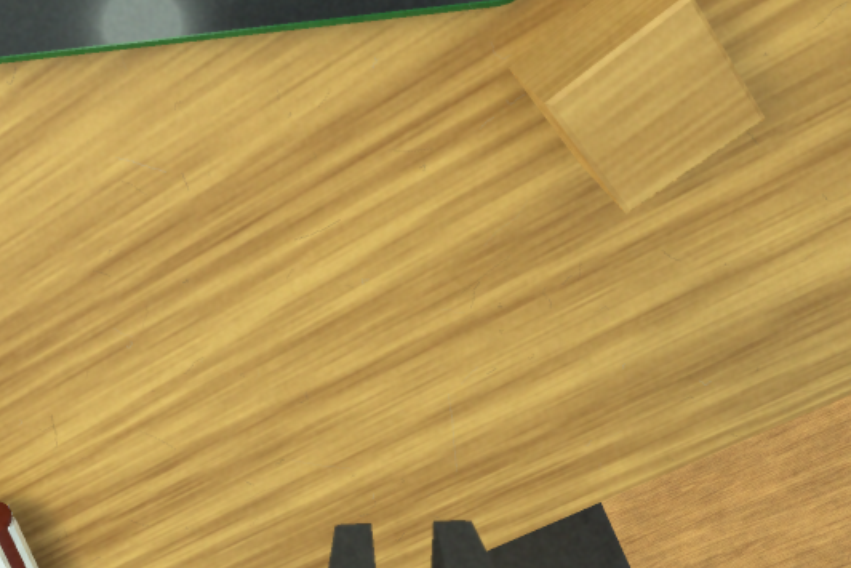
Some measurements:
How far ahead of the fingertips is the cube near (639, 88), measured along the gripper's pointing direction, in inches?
3.0 in along the approach axis.

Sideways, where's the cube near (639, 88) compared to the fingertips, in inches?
Close to 2.3 in to the right.

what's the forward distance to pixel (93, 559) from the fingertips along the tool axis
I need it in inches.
About 4.9 in along the axis.

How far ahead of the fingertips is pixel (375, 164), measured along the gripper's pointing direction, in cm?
Pixel (375, 164): 11.5 cm.

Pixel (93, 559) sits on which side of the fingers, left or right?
left

